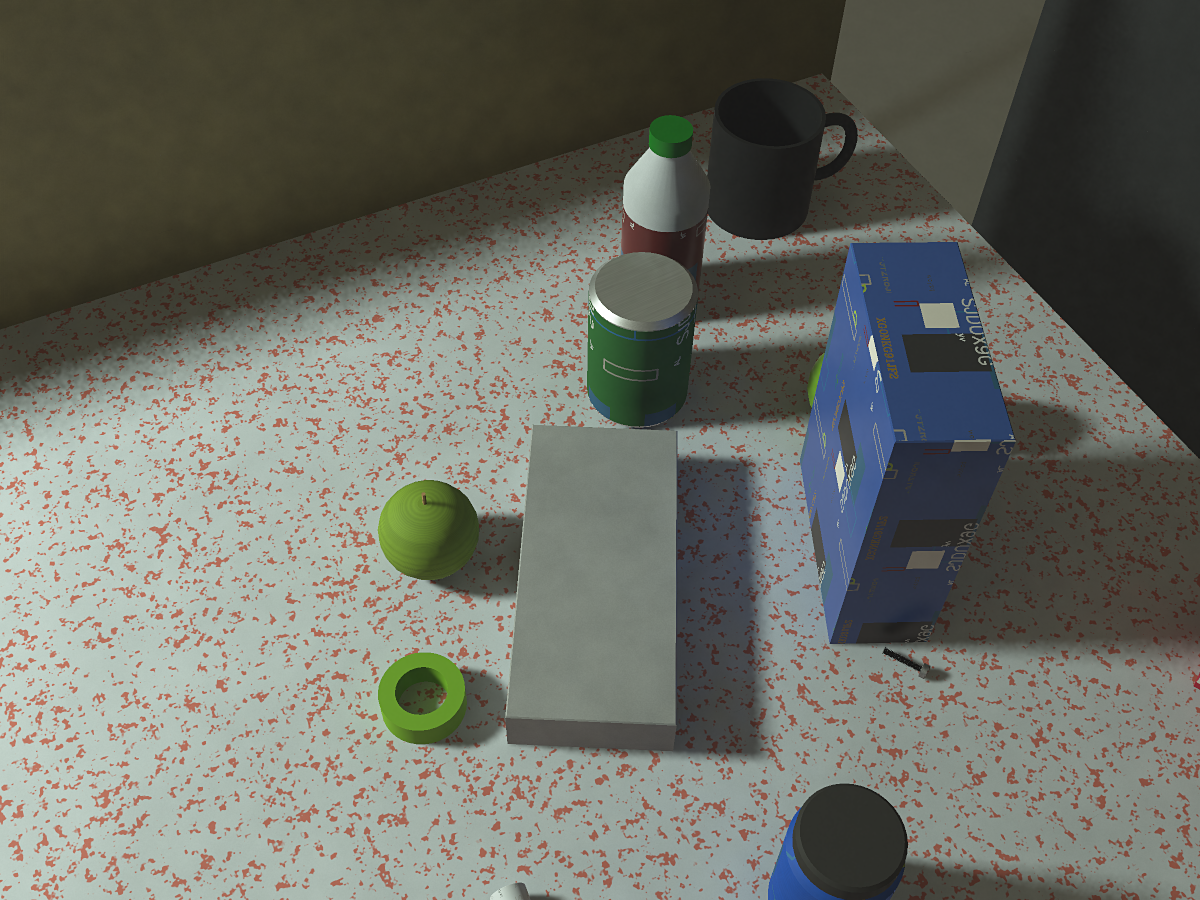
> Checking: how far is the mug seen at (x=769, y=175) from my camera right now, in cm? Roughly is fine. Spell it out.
one hundred one centimetres
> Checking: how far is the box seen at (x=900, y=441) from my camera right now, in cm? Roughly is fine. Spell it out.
sixty-seven centimetres
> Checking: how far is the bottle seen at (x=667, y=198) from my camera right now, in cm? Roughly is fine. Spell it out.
ninety-one centimetres
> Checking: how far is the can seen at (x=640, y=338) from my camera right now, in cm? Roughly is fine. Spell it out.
eighty-six centimetres
